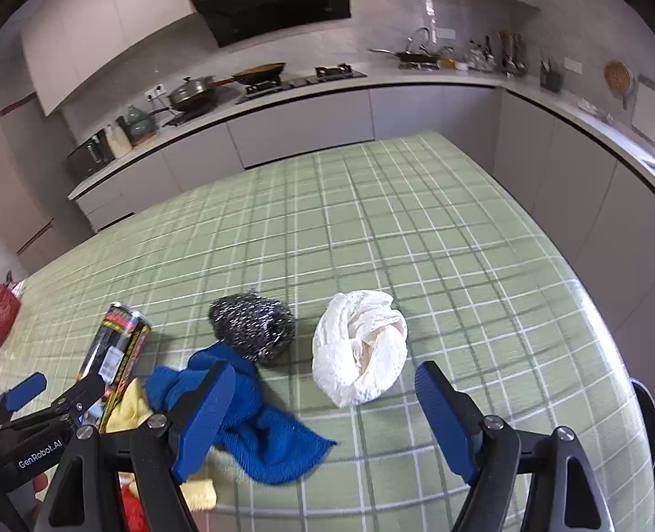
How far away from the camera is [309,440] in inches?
6.05

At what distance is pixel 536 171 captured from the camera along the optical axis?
1.22 metres

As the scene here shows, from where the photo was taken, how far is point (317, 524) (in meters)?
0.12

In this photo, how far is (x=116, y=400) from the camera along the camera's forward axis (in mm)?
169

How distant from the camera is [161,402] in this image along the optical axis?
16.1 cm

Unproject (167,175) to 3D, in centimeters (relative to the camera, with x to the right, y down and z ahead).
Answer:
(-96.3, -57.3, 143.5)

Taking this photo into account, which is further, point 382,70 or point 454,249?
point 382,70

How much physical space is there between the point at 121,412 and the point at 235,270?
0.597 ft

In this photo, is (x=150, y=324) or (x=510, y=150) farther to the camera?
(x=510, y=150)

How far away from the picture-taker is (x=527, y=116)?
3.614ft

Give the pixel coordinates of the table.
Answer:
(366, 214)

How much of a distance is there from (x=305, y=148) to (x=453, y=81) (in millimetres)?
973

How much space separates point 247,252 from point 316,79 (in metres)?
1.50

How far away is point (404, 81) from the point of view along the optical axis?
123.9 cm

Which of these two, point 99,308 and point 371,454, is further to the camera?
point 99,308

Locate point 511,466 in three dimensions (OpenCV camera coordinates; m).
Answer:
(0.049, 0.051, 0.046)

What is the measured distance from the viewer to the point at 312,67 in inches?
61.34

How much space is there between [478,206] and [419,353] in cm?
20.1
